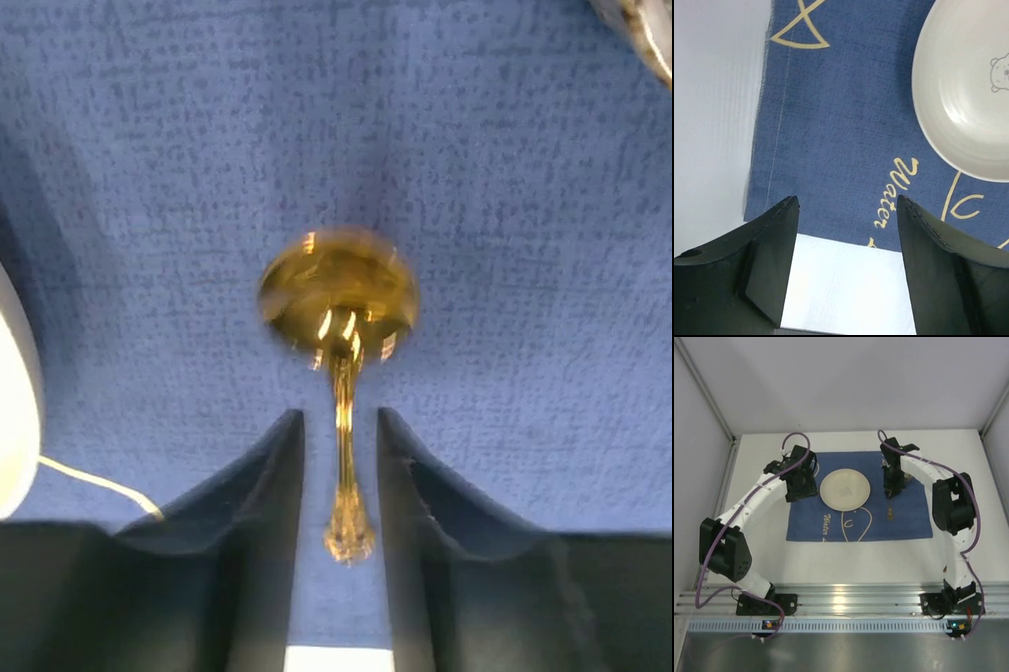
1. what's the forward distance to the slim gold spoon at [336, 301] from the fingertips along the tool axis
0.008 m
